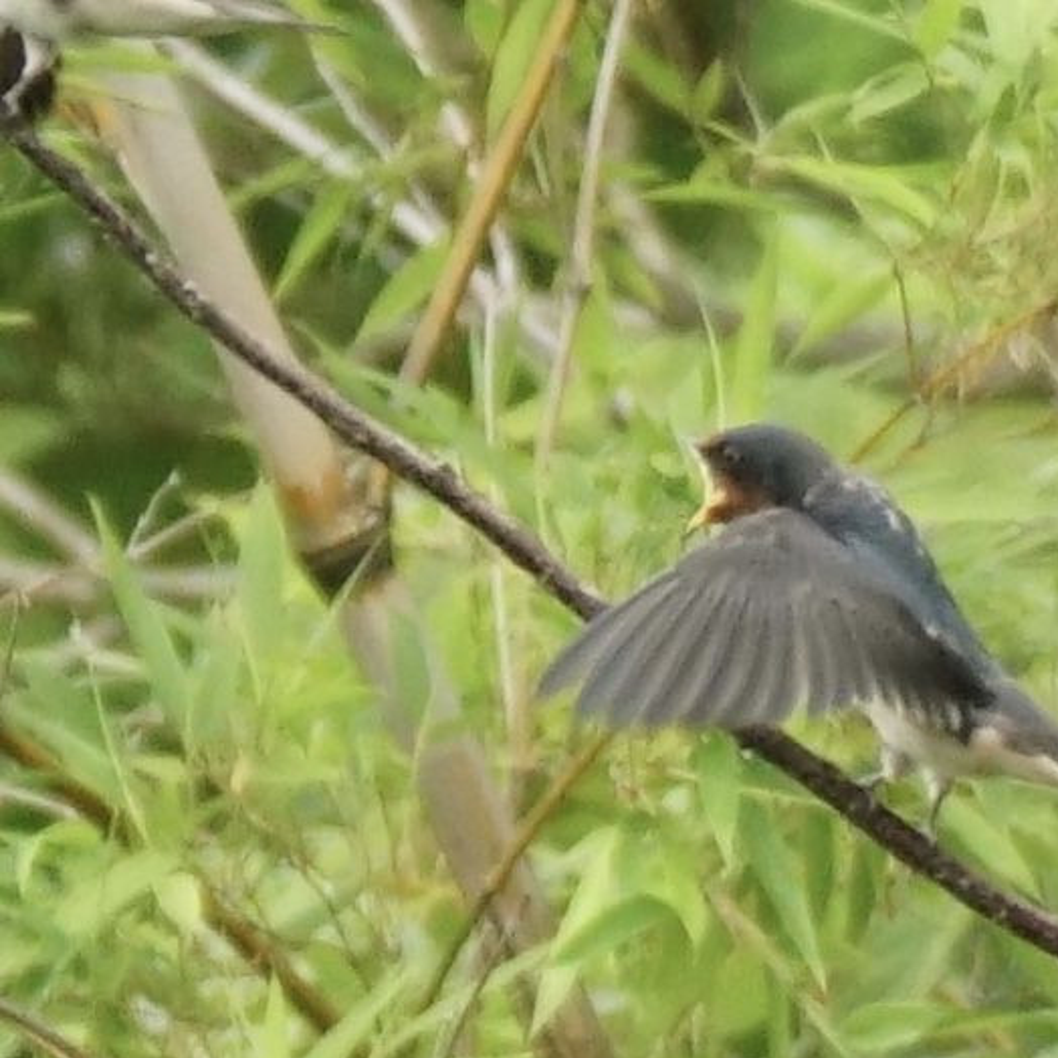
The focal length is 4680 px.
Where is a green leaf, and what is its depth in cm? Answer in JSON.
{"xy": [146, 630], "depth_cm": 113.7}
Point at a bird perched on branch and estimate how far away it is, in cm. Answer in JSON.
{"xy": [818, 630], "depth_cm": 108.0}
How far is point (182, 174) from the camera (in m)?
1.265
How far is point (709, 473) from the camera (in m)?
1.156
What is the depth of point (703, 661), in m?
1.022
